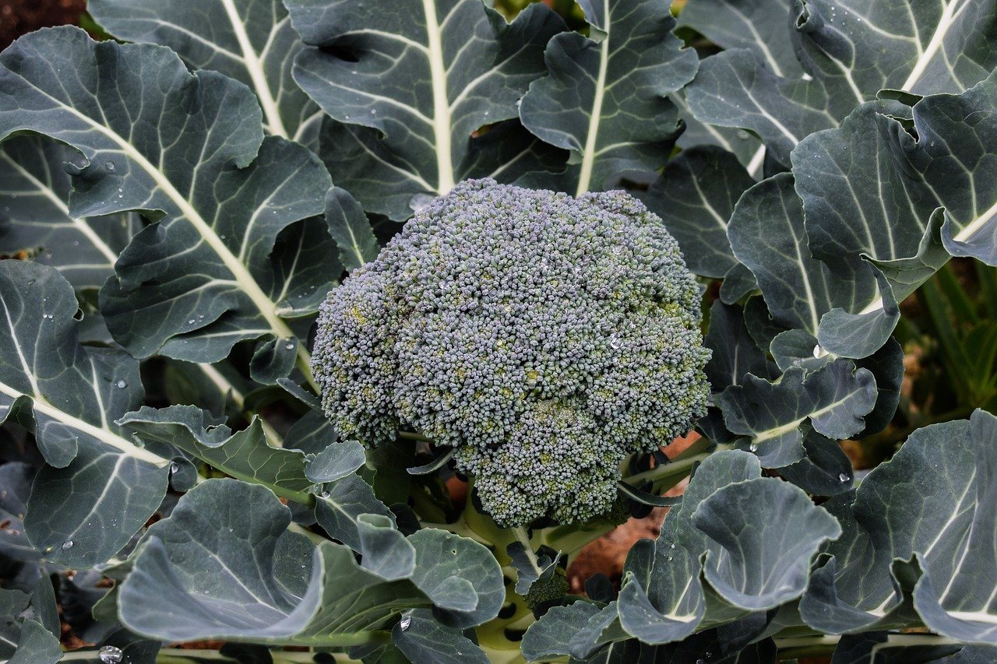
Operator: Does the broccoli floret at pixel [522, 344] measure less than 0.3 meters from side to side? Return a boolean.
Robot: True
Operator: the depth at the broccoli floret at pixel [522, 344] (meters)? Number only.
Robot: 0.490
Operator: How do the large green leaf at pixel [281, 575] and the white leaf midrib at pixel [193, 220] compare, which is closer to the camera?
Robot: large green leaf
